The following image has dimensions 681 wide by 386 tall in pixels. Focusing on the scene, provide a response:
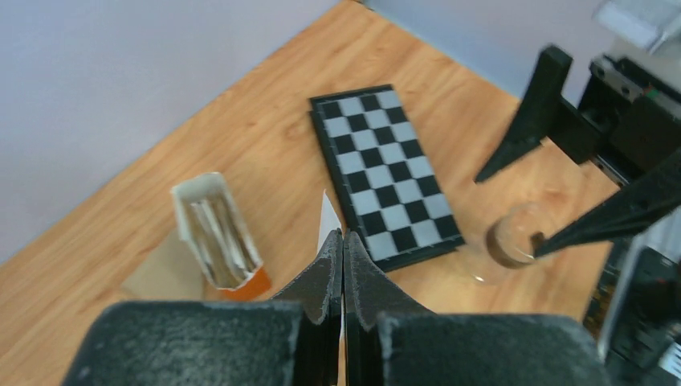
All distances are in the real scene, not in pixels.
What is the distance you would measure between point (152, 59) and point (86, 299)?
33.8 centimetres

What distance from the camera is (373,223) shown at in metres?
0.515

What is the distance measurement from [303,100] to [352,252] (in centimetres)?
57.2

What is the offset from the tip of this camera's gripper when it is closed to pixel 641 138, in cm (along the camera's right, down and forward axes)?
(19.0, -5.4, 7.1)

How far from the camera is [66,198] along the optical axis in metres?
0.492

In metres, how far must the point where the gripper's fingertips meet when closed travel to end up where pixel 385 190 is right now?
0.397

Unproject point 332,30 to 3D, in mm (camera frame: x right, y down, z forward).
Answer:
(-29, -348, 730)

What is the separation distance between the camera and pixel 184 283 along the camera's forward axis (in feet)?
1.592

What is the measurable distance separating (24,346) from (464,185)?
667 millimetres

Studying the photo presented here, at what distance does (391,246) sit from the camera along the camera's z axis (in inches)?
19.81

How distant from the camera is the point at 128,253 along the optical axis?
1.620ft

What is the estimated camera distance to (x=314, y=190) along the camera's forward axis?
0.569m

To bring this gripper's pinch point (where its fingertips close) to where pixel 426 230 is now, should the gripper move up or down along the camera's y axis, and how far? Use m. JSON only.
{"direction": "down", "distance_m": 0.033}

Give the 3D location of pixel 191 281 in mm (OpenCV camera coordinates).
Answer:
(-219, 120, 487)

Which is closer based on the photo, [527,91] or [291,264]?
[527,91]

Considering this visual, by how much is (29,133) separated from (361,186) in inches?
16.56

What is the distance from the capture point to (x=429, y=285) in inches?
20.56

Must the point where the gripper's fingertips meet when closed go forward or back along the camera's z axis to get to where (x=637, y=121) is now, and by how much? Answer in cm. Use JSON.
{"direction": "forward", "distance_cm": 6.8}

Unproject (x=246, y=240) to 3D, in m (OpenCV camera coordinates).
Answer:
(-0.112, 0.050, 0.387)

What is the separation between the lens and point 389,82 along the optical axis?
26.99 inches

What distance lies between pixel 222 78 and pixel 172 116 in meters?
0.111

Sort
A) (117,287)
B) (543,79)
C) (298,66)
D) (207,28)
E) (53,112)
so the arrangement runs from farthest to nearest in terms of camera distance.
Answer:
1. (298,66)
2. (207,28)
3. (117,287)
4. (53,112)
5. (543,79)

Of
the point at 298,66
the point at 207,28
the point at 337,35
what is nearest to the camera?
the point at 207,28

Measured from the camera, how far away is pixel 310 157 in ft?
1.951

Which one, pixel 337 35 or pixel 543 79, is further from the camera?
pixel 337 35

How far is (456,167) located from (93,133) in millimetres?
561

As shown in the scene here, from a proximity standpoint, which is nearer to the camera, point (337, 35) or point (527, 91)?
point (527, 91)
